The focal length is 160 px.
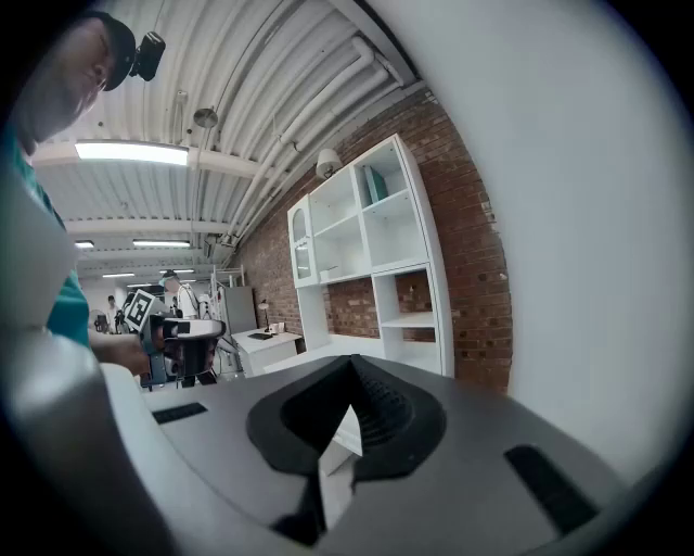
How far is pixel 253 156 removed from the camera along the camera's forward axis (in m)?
1.571

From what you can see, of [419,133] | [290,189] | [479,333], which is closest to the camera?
[479,333]

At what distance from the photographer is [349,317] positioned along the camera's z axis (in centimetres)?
129.4

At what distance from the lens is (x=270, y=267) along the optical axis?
2300 millimetres

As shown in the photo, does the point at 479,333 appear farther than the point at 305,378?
Yes

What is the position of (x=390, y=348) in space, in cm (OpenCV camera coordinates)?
(20.6, 35.5, 78.2)

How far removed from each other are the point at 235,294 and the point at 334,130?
9.251ft

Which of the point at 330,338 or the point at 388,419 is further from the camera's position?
the point at 330,338

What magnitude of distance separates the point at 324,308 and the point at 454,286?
1014 millimetres

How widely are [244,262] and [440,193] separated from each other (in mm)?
3748

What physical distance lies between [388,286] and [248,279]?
318.8 cm

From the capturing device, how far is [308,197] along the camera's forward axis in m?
1.081

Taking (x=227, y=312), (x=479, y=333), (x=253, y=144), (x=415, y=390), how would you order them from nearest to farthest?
(x=415, y=390) < (x=479, y=333) < (x=253, y=144) < (x=227, y=312)

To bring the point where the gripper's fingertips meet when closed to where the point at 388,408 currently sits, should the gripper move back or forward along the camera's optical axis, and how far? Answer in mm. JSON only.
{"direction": "back", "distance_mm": 41}

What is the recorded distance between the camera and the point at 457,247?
770 millimetres

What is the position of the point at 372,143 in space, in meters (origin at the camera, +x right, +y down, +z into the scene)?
(0.172, -1.041, 1.060)

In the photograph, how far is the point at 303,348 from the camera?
1713mm

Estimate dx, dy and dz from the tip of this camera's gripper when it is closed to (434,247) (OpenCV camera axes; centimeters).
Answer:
(36.1, -18.4, 53.4)

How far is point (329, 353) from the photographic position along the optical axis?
3.716ft

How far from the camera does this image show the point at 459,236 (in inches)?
29.82

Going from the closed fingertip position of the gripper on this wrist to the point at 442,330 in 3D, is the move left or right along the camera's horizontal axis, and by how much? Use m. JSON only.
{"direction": "right", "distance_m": 0.365}

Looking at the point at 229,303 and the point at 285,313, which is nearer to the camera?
the point at 285,313

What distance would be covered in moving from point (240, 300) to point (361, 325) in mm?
2456

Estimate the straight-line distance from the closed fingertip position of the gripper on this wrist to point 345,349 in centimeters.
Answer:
119.4

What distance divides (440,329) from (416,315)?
0.803 feet

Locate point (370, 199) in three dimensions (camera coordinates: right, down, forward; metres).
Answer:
(0.114, -0.448, 0.876)

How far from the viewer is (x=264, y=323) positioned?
262.6cm
